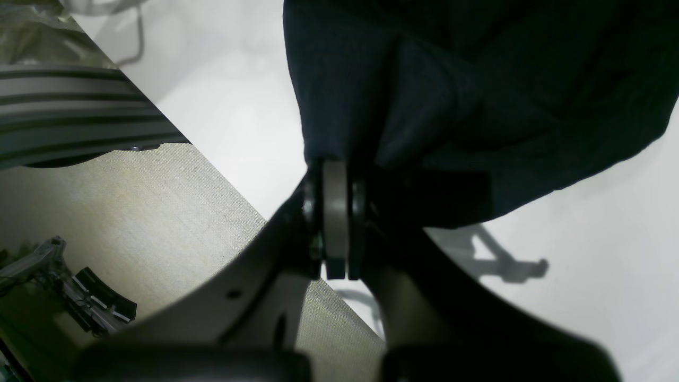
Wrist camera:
the spot at column 31, row 110 distance from viewpoint: 8.4 inches
depth reading for the spot at column 64, row 322: 50.4 inches
the t-shirt at column 450, row 96 depth (from camera): 6.7 inches
table in frame: Yes
